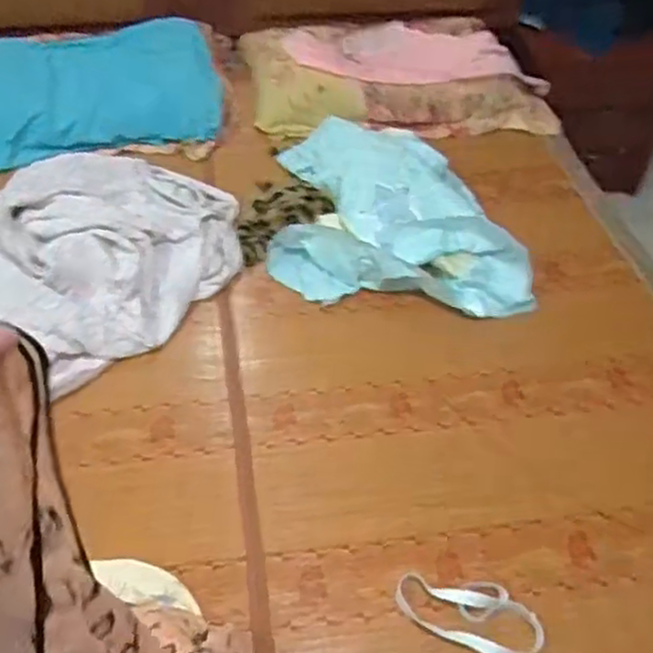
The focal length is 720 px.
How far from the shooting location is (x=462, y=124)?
1795 mm

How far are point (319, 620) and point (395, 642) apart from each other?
10.4cm

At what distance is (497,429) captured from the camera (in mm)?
1219

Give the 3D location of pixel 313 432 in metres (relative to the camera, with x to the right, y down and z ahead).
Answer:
(-0.022, 0.176, 1.196)

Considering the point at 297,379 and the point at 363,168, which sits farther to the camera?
the point at 363,168

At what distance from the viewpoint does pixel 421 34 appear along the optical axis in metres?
1.90

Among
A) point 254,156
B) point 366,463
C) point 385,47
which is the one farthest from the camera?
point 385,47

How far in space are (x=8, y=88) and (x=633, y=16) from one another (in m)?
1.65

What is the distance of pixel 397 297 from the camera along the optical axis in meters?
1.38

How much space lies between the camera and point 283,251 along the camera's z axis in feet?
4.75

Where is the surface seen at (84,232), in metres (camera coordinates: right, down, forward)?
(-0.445, -0.173, 1.324)

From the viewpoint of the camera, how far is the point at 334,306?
1.38 m

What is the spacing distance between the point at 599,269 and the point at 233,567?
3.013ft

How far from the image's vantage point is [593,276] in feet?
4.73

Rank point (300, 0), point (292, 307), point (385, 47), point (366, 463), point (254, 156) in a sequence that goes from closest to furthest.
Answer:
point (366, 463), point (292, 307), point (254, 156), point (385, 47), point (300, 0)

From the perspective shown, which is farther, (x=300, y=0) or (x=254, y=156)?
(x=300, y=0)

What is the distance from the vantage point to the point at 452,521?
110.6 cm

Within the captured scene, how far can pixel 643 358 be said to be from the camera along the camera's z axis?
4.250 ft

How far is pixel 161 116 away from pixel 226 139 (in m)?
0.17

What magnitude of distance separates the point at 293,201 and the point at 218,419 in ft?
1.78

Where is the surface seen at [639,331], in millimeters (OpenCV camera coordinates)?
(566, 9, 1326)

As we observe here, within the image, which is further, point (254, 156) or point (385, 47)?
point (385, 47)

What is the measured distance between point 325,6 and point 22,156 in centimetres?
115.8
